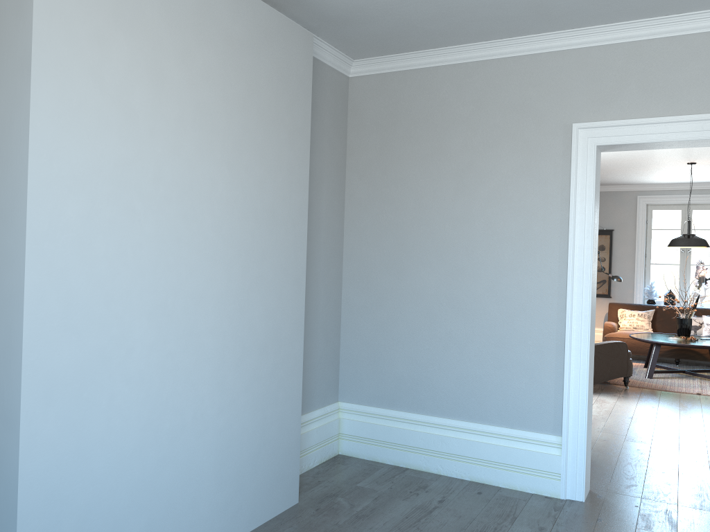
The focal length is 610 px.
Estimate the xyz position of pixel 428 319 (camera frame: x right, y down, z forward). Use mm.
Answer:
(481, 380, 4044)

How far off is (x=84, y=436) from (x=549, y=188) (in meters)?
2.82

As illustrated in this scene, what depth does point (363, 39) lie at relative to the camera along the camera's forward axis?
3833 millimetres

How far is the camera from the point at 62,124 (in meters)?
2.06

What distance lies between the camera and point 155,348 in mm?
2453

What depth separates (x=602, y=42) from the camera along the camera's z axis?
3550 millimetres

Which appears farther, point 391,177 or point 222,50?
point 391,177

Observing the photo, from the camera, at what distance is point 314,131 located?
3.97m

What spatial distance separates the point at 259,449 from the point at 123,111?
174 cm

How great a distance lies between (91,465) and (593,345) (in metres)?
2.84

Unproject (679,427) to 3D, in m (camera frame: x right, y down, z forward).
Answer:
(2.82, 1.44, 5.34)

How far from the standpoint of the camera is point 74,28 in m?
2.09

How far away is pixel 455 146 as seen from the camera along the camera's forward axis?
156 inches

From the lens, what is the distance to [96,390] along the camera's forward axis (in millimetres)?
2210

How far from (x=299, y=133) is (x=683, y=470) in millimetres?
3416

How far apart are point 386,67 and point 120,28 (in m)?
2.25

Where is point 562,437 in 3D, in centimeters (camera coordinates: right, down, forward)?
(122, 103, 360)

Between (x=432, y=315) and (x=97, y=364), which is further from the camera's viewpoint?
(x=432, y=315)

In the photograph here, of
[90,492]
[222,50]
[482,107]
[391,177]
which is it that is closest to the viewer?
[90,492]

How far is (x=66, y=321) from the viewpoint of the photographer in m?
2.09

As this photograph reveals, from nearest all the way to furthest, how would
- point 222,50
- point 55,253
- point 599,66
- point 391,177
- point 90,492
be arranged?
1. point 55,253
2. point 90,492
3. point 222,50
4. point 599,66
5. point 391,177

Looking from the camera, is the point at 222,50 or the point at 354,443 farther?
the point at 354,443

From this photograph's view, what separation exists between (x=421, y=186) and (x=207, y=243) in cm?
181
